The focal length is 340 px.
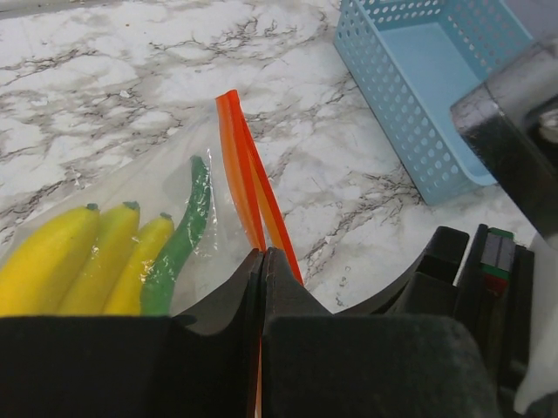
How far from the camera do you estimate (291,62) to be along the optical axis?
17.69 inches

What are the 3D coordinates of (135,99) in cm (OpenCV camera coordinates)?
(-16.7, -13.0, 38.6)

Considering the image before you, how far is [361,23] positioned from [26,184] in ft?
1.308

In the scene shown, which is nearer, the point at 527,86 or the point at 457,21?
the point at 527,86

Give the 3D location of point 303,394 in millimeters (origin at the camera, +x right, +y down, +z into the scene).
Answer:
(2, 15, 29)

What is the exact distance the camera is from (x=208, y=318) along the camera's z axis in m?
0.075

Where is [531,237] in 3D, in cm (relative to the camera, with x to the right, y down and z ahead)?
(30.4, 2.9, 41.2)

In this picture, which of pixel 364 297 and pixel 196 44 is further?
pixel 196 44

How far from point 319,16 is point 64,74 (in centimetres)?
34.5

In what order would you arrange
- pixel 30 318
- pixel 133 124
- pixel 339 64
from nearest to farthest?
pixel 30 318 < pixel 133 124 < pixel 339 64

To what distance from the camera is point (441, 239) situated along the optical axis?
0.111 m

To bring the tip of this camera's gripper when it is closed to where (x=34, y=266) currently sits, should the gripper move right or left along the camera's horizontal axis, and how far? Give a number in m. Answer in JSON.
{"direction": "left", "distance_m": 0.124}

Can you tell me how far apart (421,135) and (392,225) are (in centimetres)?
10.3

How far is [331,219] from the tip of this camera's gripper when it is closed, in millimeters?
234

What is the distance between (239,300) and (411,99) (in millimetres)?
343

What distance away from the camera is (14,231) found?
312mm

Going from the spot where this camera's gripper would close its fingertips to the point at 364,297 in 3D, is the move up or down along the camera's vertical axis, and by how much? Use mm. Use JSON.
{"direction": "down", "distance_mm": 67}

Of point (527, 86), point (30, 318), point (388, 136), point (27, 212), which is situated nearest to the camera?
point (30, 318)

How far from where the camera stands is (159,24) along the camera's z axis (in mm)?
434

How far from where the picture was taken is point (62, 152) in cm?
34.8

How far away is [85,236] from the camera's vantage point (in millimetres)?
197

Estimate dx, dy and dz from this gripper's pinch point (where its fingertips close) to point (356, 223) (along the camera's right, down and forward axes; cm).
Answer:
(8.9, -0.8, 22.9)

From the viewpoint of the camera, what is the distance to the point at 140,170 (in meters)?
0.352

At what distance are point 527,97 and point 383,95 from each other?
373 mm

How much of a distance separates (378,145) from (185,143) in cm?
23.1

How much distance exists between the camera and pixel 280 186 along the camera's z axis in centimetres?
37.8

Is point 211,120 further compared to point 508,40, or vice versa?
point 508,40
